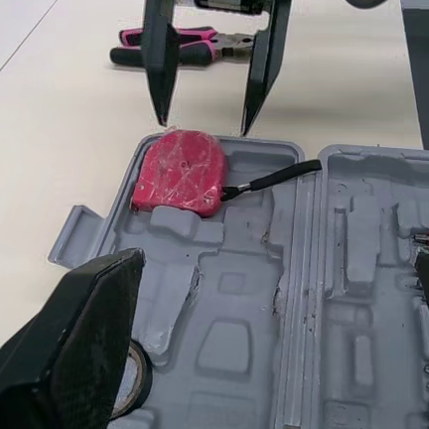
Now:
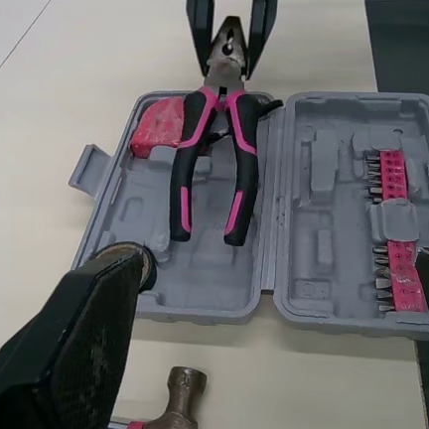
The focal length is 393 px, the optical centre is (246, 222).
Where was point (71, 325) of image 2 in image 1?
on the gripper
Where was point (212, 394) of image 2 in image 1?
out of view
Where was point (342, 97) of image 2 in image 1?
[384, 154]
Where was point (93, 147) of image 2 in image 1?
[83, 208]
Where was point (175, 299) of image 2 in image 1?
[174, 424]
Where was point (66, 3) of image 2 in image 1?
[67, 14]
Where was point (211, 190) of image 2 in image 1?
[223, 266]
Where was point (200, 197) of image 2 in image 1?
[209, 275]
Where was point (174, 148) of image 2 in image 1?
[181, 209]
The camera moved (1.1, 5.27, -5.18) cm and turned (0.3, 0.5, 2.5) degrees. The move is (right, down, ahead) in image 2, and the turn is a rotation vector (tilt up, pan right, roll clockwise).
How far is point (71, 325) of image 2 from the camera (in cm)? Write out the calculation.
In image 1: it moves with the camera, so can't triangulate
Depth ≈ 6.2 cm
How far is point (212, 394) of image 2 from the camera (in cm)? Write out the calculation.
In image 1: out of view, so can't triangulate
Depth ≈ 21.3 cm
